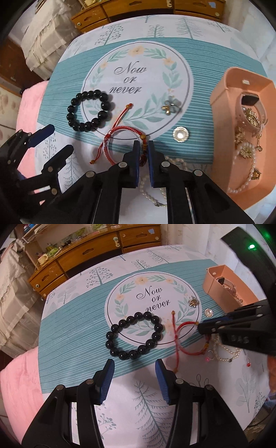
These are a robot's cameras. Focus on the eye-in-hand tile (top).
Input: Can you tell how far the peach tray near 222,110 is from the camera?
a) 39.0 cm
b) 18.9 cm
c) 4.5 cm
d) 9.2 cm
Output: d)
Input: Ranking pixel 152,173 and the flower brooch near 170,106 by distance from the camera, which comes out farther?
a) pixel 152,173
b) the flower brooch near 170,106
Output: b)
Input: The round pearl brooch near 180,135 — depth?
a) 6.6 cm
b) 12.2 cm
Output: b)
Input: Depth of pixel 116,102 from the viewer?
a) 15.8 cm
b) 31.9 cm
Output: a)
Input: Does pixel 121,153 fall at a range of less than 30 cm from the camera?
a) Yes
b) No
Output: a)
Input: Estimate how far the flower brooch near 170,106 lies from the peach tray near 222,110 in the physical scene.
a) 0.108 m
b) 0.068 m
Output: b)
